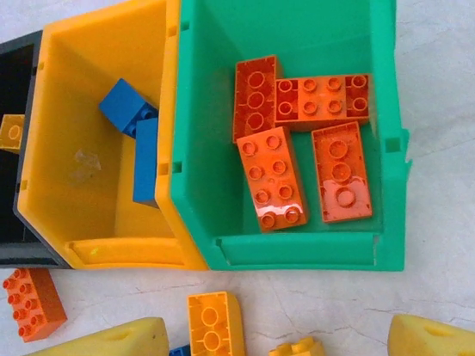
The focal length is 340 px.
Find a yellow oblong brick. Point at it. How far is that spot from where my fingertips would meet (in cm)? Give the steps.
Where the fingertips would meet: pixel (276, 334), depth ≈ 9.3 cm
Yellow oblong brick: pixel (215, 338), depth ≈ 23.1 cm
Forward = object depth − fingertip depth = 23.1 − 9.3 = 13.8 cm
Right of the fingertips ≈ -4.0 cm
Down from the fingertips ≈ 5.5 cm
Total distance = √(forward² + right² + down²) = √(13.8² + (-4.0)² + 5.5²) = 15.4 cm
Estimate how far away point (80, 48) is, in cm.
25.9
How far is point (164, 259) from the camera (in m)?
0.230
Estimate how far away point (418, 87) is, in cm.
22.8
